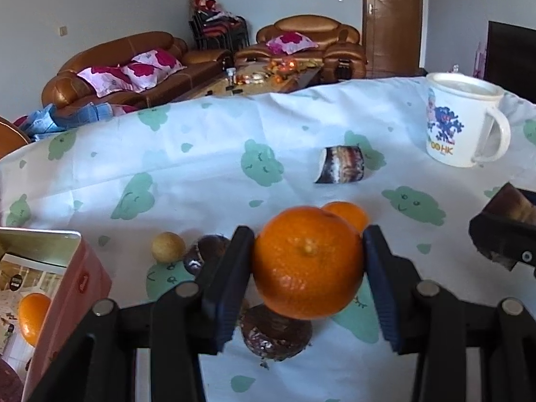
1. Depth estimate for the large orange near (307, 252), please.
9.8 centimeters or so.
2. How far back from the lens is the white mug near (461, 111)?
Close to 28.3 centimeters.
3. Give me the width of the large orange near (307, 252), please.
Probably around 4.1 centimeters.
